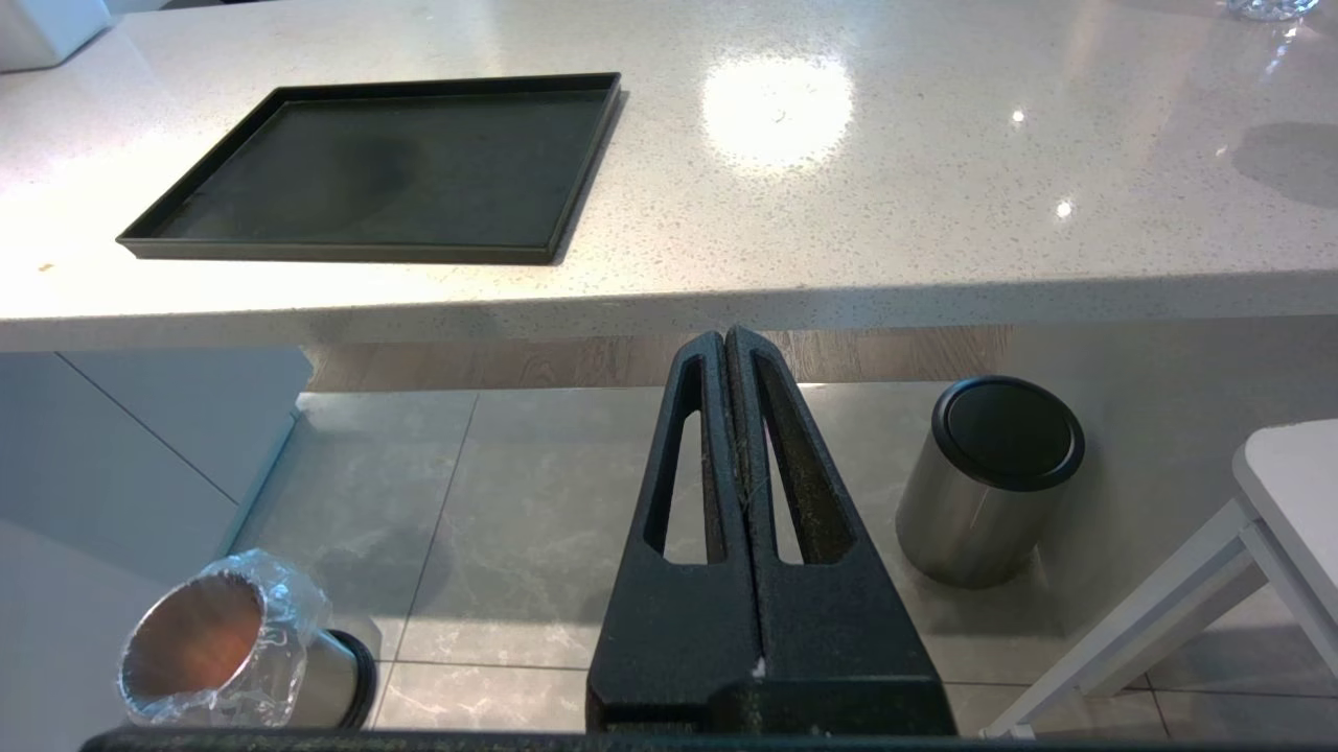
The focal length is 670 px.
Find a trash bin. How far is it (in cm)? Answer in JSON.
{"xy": [1000, 455], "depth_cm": 90.9}
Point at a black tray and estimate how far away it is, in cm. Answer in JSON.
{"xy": [424, 170], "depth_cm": 54.8}
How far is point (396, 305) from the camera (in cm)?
45.0
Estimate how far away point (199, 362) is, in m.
1.130
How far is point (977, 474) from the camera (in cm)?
89.6
